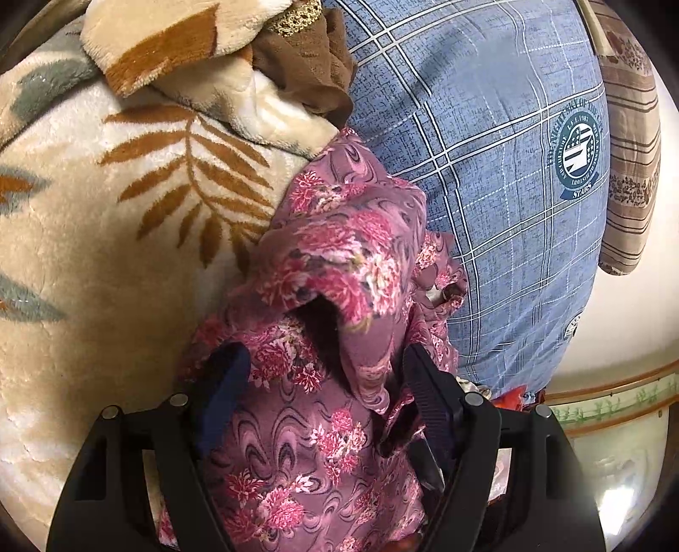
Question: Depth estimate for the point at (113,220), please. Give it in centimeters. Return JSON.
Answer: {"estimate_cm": 8.0}

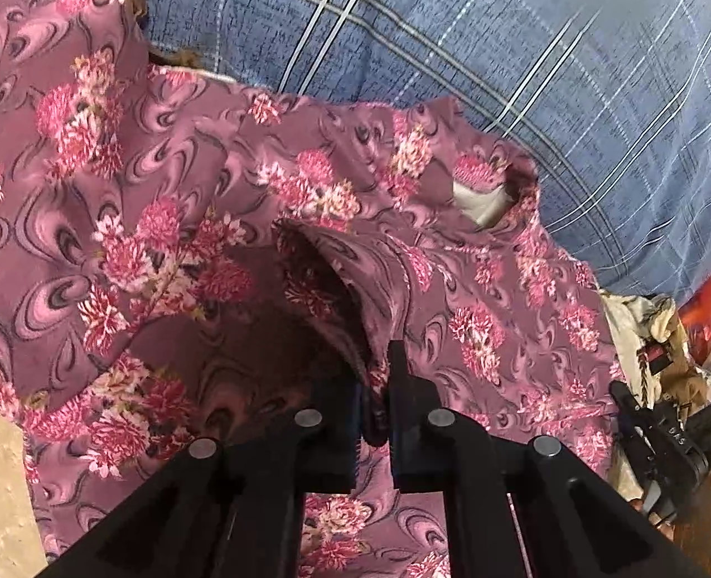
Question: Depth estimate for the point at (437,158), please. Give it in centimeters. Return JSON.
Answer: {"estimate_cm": 18.5}

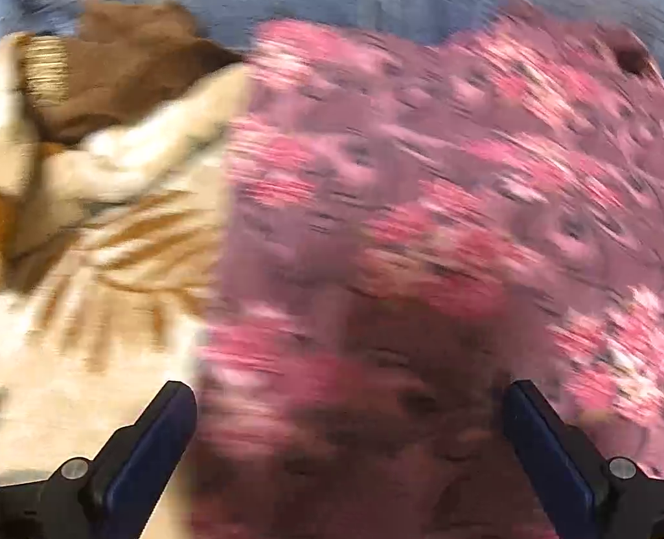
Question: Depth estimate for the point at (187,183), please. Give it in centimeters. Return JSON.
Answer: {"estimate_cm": 22.3}

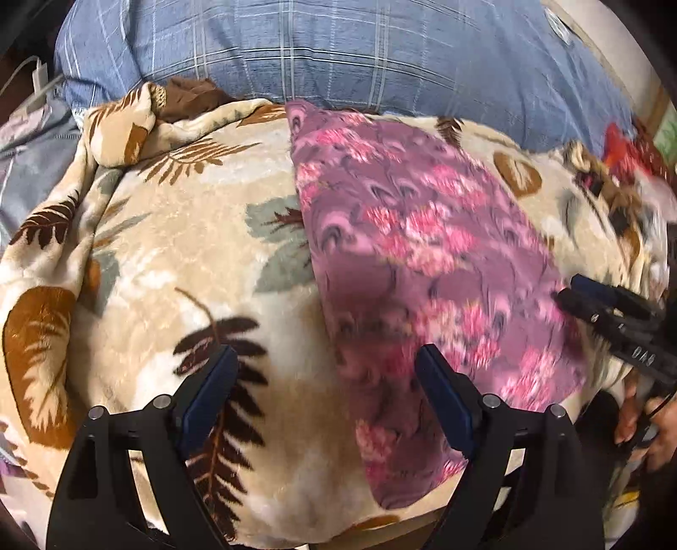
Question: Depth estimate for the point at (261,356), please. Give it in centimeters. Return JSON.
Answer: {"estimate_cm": 13.3}

